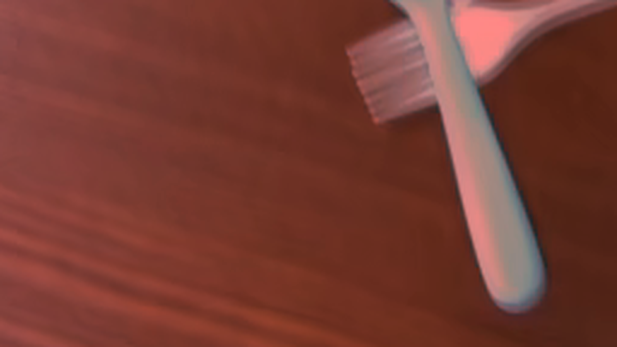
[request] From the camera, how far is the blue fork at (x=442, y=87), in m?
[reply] The blue fork at (x=442, y=87) sits about 0.248 meters away.
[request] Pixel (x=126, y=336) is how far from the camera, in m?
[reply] Around 0.251 meters.
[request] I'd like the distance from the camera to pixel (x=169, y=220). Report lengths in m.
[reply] 0.250 meters.
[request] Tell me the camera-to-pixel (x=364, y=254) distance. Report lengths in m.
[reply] Roughly 0.255 meters from the viewpoint.
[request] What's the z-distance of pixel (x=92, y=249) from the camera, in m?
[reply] About 0.249 meters.
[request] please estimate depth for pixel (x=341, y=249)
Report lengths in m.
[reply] Roughly 0.254 meters.
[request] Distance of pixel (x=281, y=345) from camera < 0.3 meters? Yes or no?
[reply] Yes
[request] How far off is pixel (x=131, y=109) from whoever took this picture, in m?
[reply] The camera is 0.247 meters from pixel (x=131, y=109).
